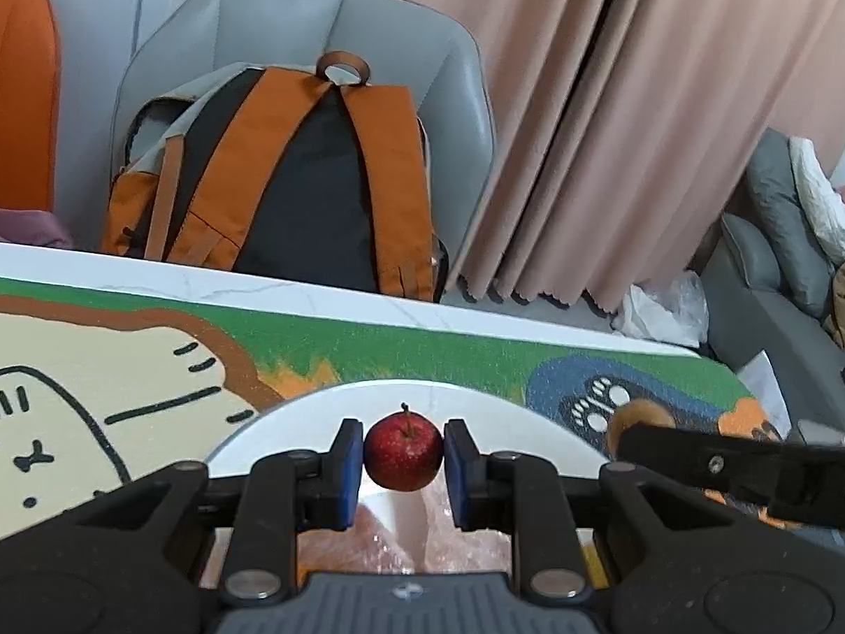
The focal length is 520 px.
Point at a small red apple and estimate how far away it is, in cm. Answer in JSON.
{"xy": [405, 442], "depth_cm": 13.1}
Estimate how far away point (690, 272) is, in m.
1.823
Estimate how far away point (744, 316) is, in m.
1.544
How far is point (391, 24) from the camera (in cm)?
60.4
